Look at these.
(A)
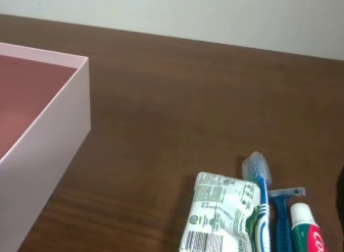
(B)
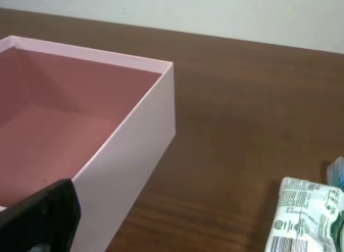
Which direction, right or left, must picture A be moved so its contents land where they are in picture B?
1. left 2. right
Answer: 2
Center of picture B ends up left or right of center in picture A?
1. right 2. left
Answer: 2
